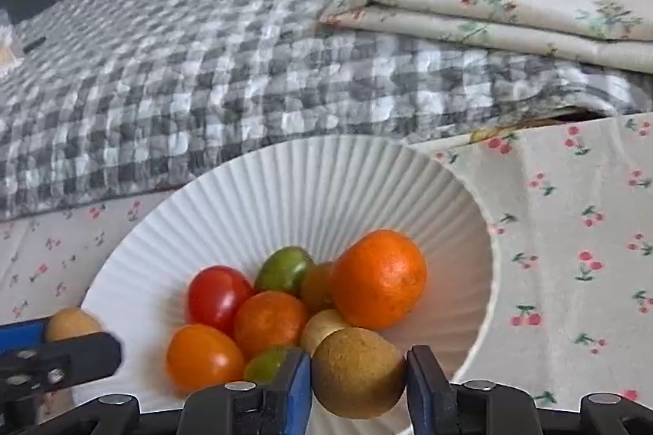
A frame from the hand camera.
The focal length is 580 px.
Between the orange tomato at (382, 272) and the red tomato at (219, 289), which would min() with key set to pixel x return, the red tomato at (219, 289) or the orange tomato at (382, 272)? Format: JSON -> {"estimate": "the red tomato"}
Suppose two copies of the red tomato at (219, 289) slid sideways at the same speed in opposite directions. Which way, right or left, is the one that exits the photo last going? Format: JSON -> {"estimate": "right"}
